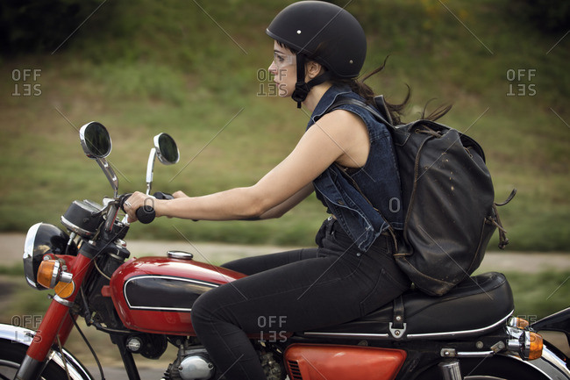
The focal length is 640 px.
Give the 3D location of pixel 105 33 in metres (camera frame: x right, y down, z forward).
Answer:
(-2.81, -2.45, 10.04)

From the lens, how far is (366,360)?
214 centimetres

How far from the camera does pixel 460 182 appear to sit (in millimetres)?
2068

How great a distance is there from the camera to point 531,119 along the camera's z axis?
965 centimetres

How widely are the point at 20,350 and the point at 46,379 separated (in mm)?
140

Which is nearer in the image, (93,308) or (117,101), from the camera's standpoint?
(93,308)

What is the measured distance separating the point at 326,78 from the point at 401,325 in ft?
2.93

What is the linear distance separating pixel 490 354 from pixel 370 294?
1.54 ft

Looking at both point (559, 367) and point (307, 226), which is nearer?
point (559, 367)

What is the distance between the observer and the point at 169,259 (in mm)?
2279

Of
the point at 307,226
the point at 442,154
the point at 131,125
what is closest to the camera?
the point at 442,154

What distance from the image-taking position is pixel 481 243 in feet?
6.89

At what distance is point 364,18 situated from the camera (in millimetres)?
10852

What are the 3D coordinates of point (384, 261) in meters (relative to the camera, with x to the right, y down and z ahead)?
(0.33, 0.24, 2.12)

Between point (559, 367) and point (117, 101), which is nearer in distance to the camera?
point (559, 367)

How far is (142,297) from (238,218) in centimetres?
42

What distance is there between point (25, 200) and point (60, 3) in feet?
14.9

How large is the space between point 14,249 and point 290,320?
12.1 feet

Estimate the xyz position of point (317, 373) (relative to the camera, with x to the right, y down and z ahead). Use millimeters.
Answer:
(110, 615, 2148)

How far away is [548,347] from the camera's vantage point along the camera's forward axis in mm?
2330

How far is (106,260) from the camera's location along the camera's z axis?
2.32 metres

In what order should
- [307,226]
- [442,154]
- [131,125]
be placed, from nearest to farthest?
[442,154] → [307,226] → [131,125]

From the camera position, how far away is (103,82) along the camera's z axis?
936 centimetres
